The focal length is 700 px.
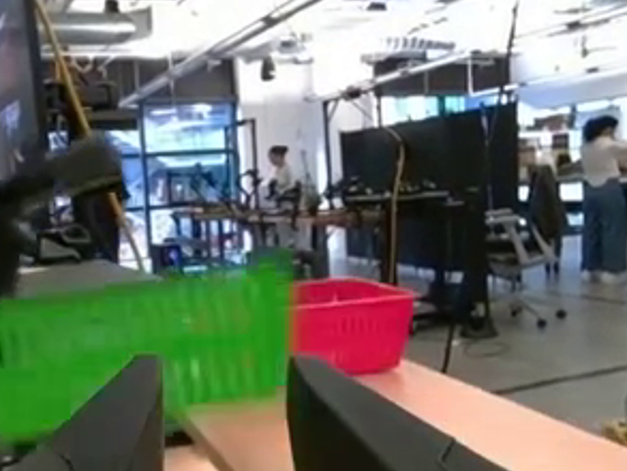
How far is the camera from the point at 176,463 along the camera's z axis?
703 mm

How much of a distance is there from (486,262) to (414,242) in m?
0.467

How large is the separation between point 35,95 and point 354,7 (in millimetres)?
4614

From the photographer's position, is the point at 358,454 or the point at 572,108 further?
the point at 572,108

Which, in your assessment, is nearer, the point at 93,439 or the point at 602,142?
the point at 93,439

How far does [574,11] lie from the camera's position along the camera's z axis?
5.566 meters

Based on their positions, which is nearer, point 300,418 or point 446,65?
point 300,418

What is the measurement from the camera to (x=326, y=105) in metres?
5.436

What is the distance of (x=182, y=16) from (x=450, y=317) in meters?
2.833

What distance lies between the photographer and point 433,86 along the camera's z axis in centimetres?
562.5

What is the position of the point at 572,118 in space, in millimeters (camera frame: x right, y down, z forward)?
(1868, -858, 5673)

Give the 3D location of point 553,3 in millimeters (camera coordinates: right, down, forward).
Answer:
(1636, -1628, 5372)

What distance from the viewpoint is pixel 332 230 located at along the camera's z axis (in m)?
5.188

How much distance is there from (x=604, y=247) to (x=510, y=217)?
3.049ft

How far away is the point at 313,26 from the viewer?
17.677 feet

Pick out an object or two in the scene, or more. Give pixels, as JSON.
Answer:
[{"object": "green basket", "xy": [129, 343]}]

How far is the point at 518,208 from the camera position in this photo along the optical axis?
16.844 ft

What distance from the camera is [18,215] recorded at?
0.312 metres
